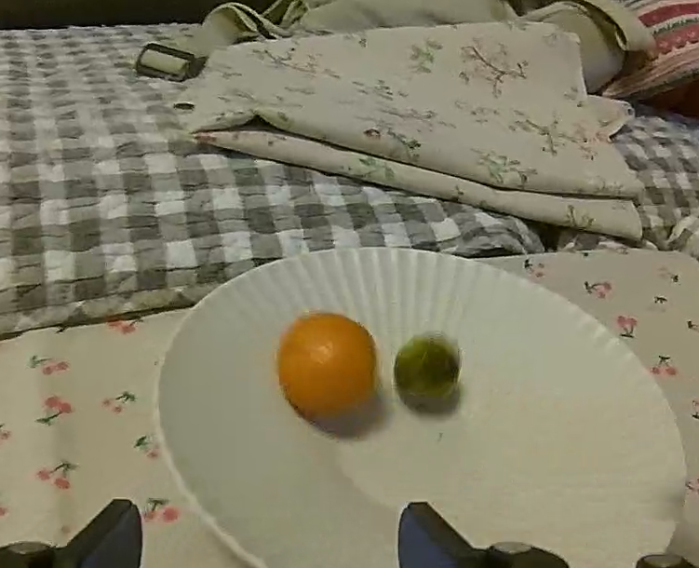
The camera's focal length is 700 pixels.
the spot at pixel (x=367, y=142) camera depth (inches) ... 16.4
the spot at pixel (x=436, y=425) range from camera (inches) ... 12.0
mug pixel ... Not found
